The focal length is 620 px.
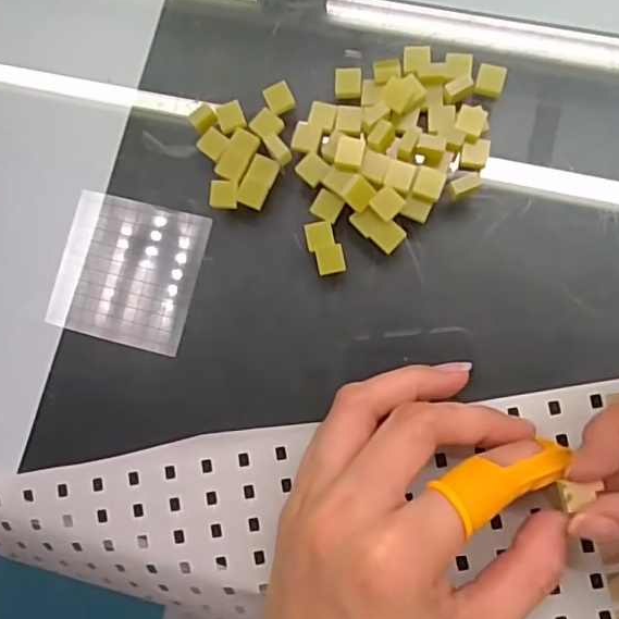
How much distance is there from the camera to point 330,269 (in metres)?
0.242

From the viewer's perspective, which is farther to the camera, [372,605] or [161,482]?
[161,482]

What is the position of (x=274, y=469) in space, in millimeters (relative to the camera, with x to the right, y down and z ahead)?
(-13, 60, 237)

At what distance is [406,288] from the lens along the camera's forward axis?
24.2 centimetres

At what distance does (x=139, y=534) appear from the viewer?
240 millimetres

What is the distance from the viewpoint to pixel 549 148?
0.980 meters

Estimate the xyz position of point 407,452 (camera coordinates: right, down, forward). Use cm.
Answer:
(3.1, 4.5, 19.9)

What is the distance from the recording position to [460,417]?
8.27 inches

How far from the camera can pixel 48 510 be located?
9.65 inches

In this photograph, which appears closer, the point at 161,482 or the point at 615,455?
the point at 615,455

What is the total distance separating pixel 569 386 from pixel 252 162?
0.483 feet

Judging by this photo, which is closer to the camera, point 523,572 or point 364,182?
point 523,572

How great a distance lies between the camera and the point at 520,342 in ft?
0.787

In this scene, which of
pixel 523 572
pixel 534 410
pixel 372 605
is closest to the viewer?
pixel 372 605

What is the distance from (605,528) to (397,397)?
73 mm

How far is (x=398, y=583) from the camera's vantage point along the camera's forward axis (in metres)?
0.177

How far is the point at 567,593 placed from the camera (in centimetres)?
22.3

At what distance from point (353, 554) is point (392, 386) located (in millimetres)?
58

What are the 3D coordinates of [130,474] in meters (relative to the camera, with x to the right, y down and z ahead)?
(-0.070, 0.064, 0.241)

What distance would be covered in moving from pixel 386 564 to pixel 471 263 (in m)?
0.119

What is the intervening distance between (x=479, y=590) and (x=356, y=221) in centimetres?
13.3

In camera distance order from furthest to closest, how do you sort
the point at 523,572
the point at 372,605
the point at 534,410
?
the point at 534,410 > the point at 523,572 > the point at 372,605

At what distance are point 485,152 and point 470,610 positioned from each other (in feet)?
0.522
